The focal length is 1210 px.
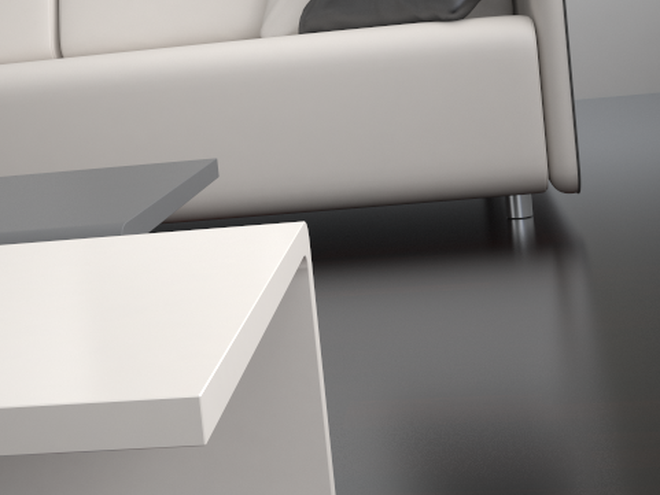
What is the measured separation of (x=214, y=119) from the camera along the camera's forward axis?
7.23 feet

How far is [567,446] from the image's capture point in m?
1.17

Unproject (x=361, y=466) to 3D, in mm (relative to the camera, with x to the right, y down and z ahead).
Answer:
(28, 202, 1161)

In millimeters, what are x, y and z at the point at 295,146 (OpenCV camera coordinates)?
(-63, -185, 2198)

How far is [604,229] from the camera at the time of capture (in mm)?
2120

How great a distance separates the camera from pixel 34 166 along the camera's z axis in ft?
7.38

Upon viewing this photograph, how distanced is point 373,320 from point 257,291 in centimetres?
118

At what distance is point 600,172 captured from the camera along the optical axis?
2745 mm

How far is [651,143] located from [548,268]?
138 centimetres

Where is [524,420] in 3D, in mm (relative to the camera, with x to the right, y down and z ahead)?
(192, 169, 1244)

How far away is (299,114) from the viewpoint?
7.18 feet

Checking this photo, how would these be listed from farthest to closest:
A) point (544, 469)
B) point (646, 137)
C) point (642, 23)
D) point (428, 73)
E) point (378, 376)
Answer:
point (642, 23) → point (646, 137) → point (428, 73) → point (378, 376) → point (544, 469)

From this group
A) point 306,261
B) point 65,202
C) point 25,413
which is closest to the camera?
point 25,413

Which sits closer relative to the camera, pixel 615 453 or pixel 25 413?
pixel 25 413

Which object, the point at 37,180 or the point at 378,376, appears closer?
the point at 37,180

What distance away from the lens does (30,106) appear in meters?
2.23

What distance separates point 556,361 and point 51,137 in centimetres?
117

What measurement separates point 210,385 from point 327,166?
6.00ft

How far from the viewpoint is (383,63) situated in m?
2.16

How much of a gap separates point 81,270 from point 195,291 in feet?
0.30

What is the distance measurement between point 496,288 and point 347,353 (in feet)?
1.12

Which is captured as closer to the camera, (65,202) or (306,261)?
(306,261)

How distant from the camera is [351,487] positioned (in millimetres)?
1116
